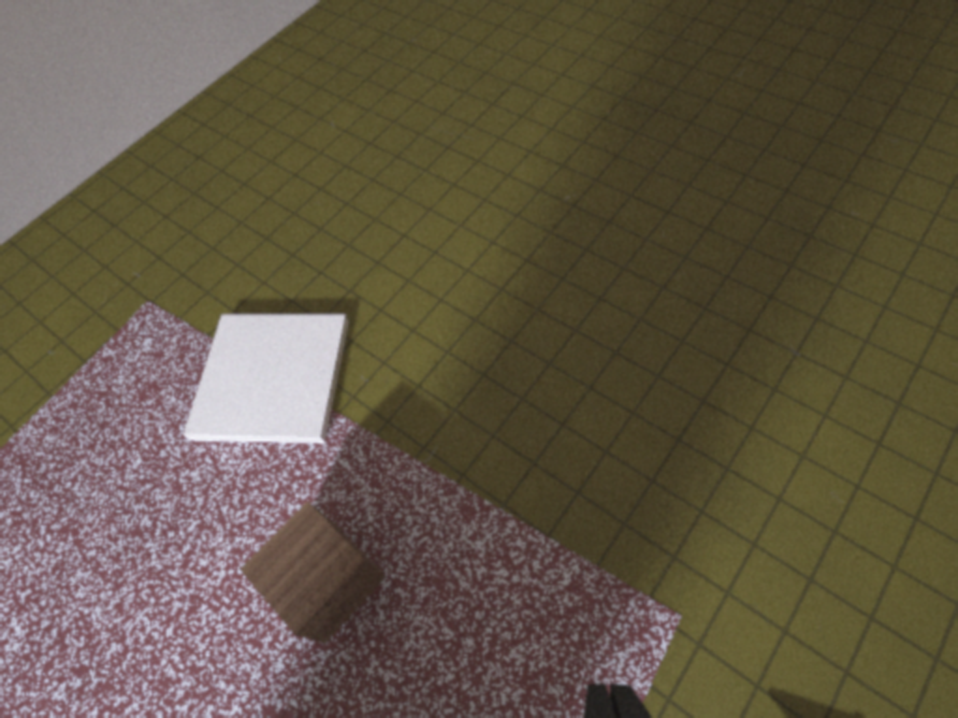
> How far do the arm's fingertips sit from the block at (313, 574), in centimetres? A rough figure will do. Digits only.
15
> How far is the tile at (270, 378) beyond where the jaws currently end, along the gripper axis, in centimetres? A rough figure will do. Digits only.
20
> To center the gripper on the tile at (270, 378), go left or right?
left
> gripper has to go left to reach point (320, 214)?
Yes
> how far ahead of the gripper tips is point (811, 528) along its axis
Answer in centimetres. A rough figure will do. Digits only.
14
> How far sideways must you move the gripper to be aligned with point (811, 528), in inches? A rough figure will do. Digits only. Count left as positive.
-4
